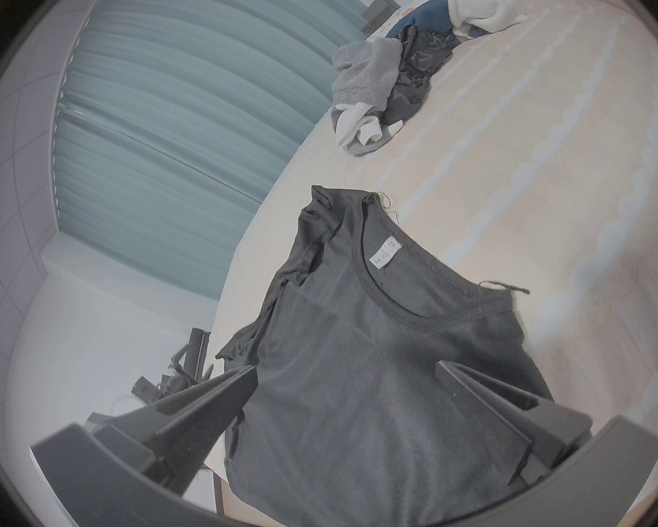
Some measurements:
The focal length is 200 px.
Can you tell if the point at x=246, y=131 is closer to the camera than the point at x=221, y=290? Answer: Yes
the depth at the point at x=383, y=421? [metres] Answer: 0.11
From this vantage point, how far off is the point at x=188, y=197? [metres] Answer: 1.49
